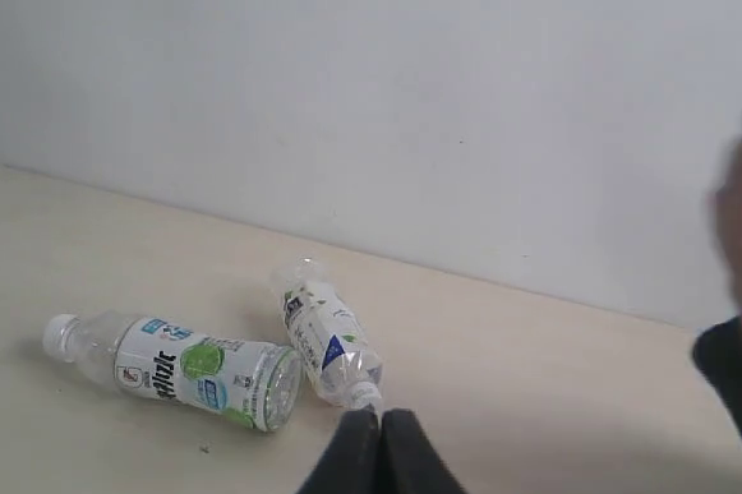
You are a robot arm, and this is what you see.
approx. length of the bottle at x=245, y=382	0.228 meters
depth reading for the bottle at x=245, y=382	0.490 meters
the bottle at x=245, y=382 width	0.059 meters
